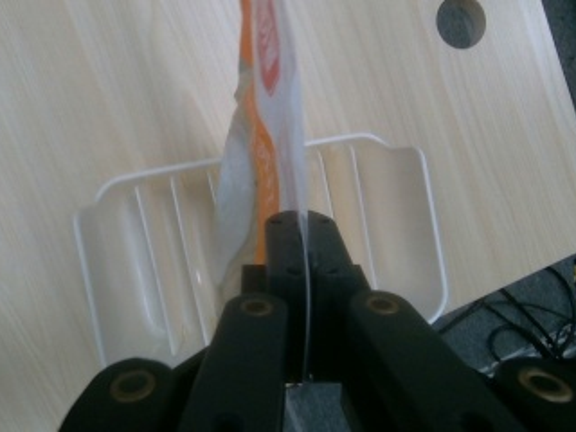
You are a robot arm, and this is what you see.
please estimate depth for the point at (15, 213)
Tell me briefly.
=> The point at (15, 213) sits 29.7 cm from the camera.
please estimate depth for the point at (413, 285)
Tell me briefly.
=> The point at (413, 285) sits 29.8 cm from the camera.
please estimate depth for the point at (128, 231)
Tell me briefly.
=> The point at (128, 231) sits 30.8 cm from the camera.
